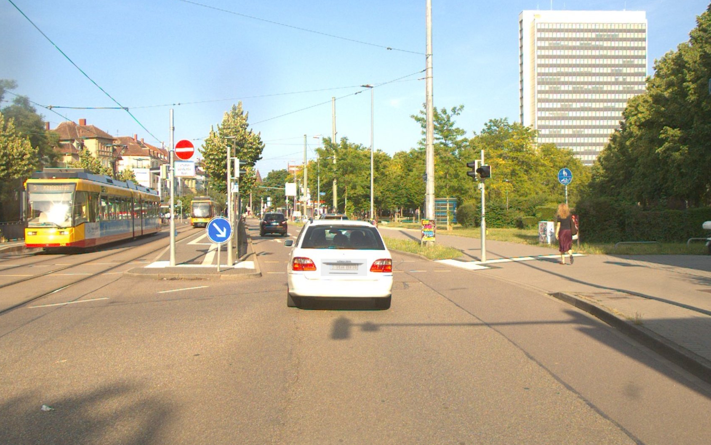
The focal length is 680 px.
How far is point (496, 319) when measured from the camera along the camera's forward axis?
10202mm

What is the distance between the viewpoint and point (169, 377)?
248 inches

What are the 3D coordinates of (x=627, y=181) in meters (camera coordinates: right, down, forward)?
(26.00, -3.75, 64.98)

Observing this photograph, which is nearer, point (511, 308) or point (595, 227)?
point (511, 308)

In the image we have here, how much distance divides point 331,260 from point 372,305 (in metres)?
1.11

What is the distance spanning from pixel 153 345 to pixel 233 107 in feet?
90.0

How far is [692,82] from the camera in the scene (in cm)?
3159

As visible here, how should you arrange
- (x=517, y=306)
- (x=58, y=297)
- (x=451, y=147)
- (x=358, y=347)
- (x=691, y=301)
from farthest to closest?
(x=451, y=147)
(x=58, y=297)
(x=517, y=306)
(x=691, y=301)
(x=358, y=347)

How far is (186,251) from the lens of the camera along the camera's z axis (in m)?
24.6

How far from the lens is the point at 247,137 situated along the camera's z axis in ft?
111

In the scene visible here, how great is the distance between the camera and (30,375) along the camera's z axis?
20.9 ft

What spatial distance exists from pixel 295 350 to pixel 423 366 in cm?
158

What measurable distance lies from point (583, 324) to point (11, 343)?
7.45 meters

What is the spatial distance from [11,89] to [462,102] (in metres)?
33.5

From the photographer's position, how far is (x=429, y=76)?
29.8 metres

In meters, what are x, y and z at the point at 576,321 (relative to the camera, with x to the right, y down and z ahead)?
(3.19, 1.36, 9.81)

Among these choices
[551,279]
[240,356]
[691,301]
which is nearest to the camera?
[240,356]

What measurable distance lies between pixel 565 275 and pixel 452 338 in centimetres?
832

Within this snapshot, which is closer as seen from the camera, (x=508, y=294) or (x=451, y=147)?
(x=508, y=294)

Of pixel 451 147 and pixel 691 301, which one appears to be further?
pixel 451 147

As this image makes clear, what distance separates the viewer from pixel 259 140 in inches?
1345

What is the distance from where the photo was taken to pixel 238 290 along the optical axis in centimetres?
1374

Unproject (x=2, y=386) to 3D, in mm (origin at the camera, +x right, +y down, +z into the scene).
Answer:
(-3101, 1368, 5961)
